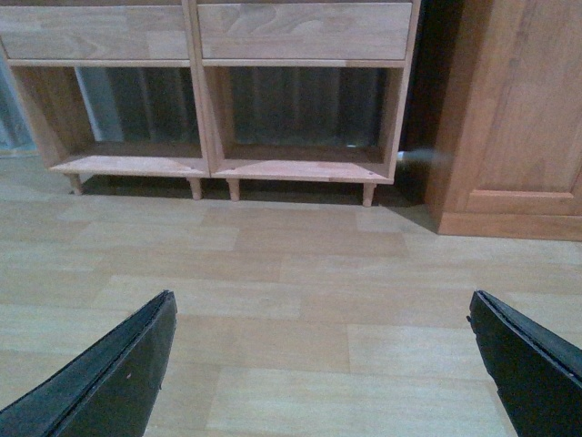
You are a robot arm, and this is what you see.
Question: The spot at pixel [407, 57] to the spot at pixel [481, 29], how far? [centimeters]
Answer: 18 centimeters

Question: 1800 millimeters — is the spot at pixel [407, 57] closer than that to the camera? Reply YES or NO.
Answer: YES

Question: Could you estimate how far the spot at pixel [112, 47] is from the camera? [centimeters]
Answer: 101 centimeters

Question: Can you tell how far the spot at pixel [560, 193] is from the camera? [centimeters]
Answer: 99 centimeters

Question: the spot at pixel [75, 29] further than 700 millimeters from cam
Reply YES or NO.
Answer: YES

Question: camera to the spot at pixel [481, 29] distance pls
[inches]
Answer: 33 inches

